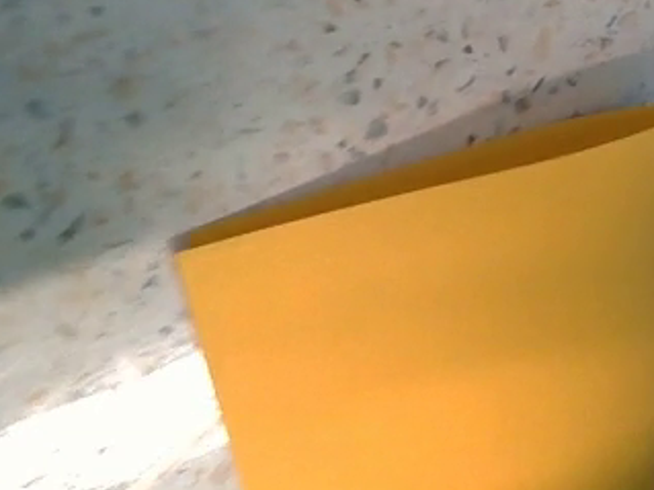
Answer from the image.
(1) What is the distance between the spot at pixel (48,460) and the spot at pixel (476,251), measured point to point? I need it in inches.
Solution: 3 inches
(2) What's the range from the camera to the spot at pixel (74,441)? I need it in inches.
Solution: 5 inches
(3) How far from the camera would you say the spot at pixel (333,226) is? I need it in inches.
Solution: 5 inches
